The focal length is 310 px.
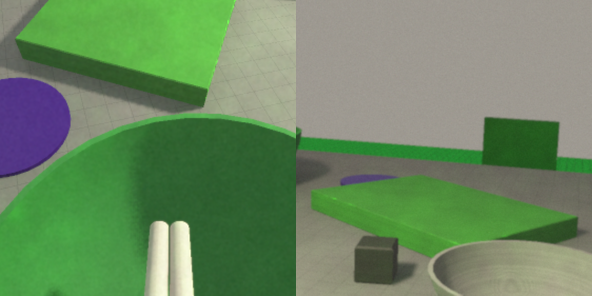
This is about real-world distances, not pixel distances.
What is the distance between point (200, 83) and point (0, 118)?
0.485ft

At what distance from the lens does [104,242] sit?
0.565 feet

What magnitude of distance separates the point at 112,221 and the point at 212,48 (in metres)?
0.163

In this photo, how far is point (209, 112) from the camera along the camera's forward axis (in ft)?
0.807

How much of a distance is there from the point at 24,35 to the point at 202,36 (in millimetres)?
144

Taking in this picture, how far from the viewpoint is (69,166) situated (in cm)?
14.5

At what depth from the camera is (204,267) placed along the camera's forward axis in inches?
7.06

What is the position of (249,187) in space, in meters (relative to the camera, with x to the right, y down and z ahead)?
(0.058, 0.023, 0.177)

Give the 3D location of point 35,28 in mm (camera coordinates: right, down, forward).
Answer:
(-90, -96, 262)

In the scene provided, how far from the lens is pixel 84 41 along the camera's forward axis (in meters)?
0.255

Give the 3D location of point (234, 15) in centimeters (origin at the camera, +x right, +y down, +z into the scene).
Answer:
(8.8, -13.5, 31.4)

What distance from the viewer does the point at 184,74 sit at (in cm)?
23.8

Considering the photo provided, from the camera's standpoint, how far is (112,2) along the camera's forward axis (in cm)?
28.3

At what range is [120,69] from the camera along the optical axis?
0.243m

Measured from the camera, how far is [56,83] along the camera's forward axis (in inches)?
10.20
